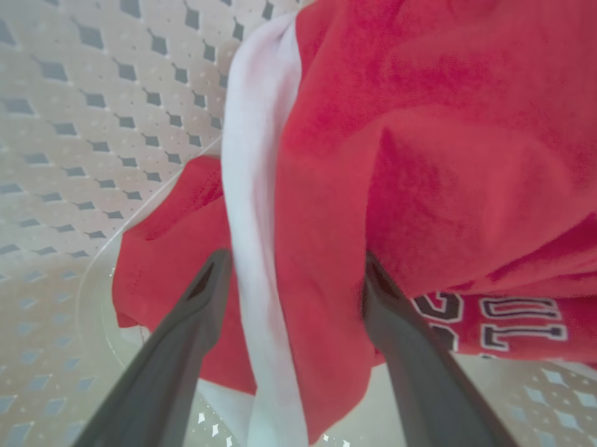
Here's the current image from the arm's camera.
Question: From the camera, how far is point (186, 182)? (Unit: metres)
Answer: 0.156

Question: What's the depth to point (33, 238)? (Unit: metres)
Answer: 0.122

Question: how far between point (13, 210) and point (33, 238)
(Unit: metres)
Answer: 0.024

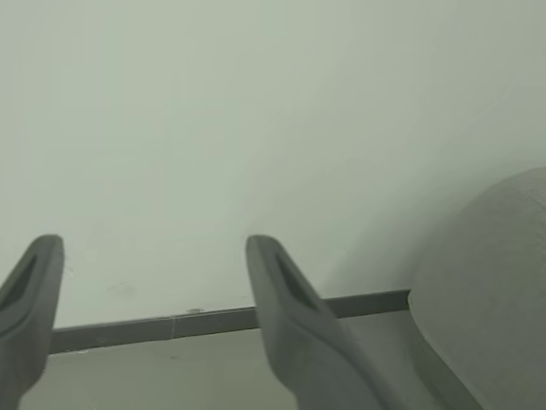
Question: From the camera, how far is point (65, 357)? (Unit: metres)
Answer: 0.623

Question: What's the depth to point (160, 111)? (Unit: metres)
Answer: 0.501

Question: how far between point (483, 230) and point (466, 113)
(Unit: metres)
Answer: 0.167

